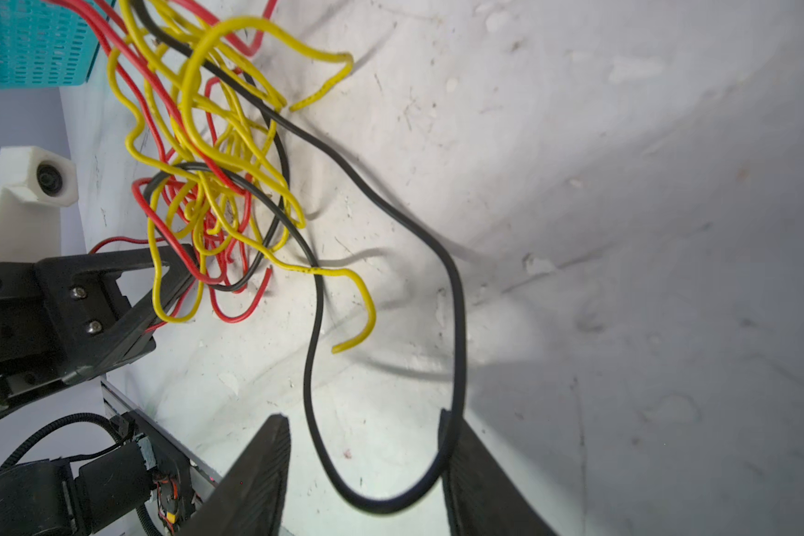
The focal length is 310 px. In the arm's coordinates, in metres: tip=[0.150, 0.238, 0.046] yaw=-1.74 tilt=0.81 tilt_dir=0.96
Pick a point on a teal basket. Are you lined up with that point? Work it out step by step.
Teal basket: at (16, 42)
Where the gripper would land if lowered vertically: (414, 383)
Offset right in the image ≈ -0.385 m
Offset up in the image ≈ 0.198 m
Image right, in the arm's axes = (cos(yaw), sin(yaw)) = (cos(-1.74), sin(-1.74)) = (-0.168, -0.986)
Image up, in the arm's axes = (-sin(yaw), cos(yaw)) = (0.986, -0.168)
Move = offset right · image right + offset up · image up = -0.385 · (-0.168, -0.986) + 0.198 · (0.986, -0.168) = (0.260, 0.346) m
Goal = tip + move = (0.150, 0.238) + (0.260, 0.346) = (0.410, 0.584) m
Length of the move = √(0.260² + 0.346²) = 0.433 m
Lined up (within 0.02 m)? 0.433 ≥ 0.02, so no
